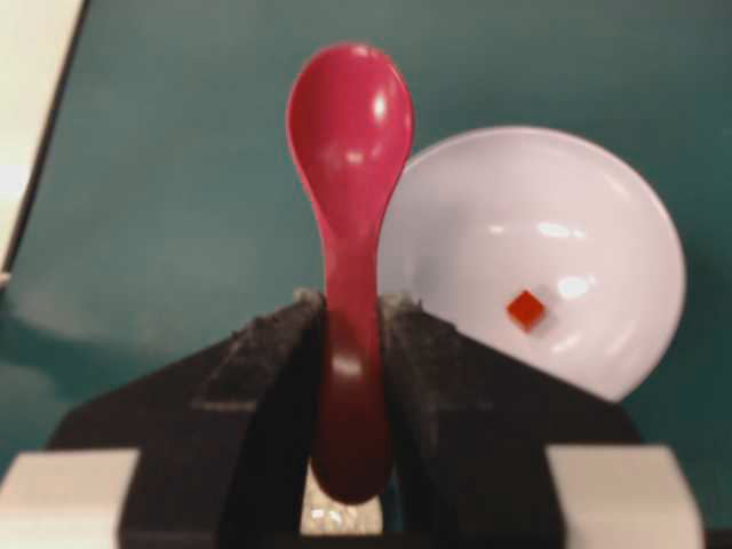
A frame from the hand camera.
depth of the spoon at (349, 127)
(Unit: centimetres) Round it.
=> 17 cm
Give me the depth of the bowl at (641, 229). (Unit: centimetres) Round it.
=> 35 cm
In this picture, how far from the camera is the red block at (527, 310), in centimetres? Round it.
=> 39 cm
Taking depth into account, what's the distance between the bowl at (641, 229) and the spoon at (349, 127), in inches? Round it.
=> 9 in
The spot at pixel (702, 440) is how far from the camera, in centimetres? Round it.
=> 36 cm
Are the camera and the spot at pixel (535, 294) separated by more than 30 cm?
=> yes
